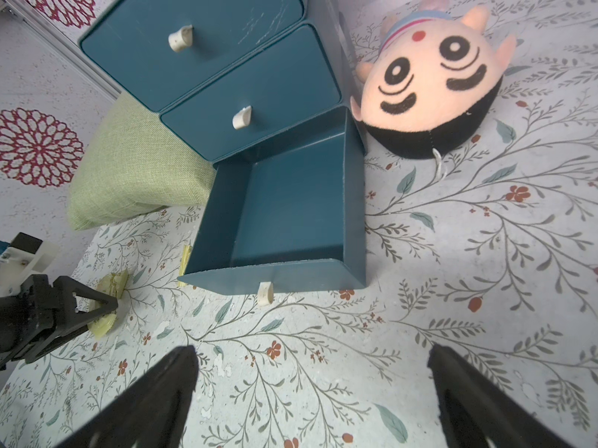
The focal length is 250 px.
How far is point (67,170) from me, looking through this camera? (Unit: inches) Approx. 26.4 in
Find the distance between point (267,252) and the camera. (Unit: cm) Approx. 30.8 cm
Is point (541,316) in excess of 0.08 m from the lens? Yes
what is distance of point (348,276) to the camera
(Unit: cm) Approx. 20.2 cm
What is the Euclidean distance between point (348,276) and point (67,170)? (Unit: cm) Approx. 80.4 cm
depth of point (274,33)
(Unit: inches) Approx. 7.7 in
